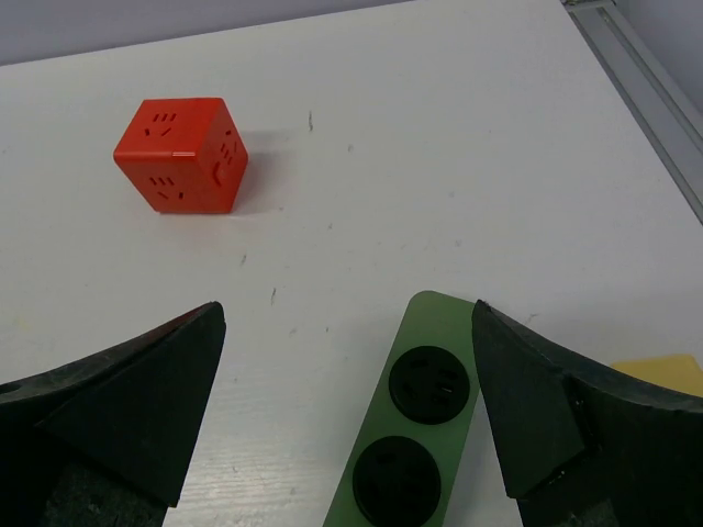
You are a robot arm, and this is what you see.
[request] Which sits further from the lens, the red cube socket seen at (182, 154) or the strip seen at (423, 417)?
[reply] The red cube socket lies farther out.
[request] does pixel (86, 434) sit closer to the lens than pixel (49, 292) does
[reply] yes
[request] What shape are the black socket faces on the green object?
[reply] The black socket faces are round.
[request] please estimate depth for pixel (316, 190)
[reply] Estimated at 310 millimeters.
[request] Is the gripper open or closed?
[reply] It is open.
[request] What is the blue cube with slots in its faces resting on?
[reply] The cube is red, not blue; it's on a white surface.
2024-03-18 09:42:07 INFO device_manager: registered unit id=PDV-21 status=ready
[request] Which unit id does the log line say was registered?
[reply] The registered unit id is PDV-21.
